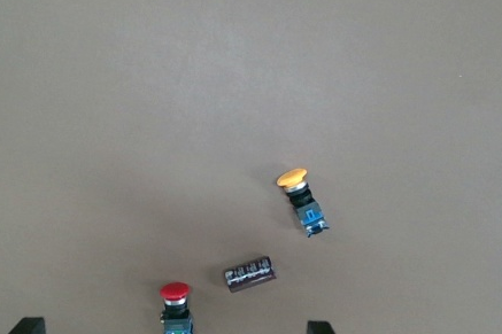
Input: If the camera were pointing due south, would the yellow button near (290, 179) be west or east of the red-capped button near (177, 289)?
Output: West.
Input: To keep a tool well away from the yellow button near (290, 179), on which side of the red-capped button near (177, 289) should it wait, left or right in the image?
Output: Left.
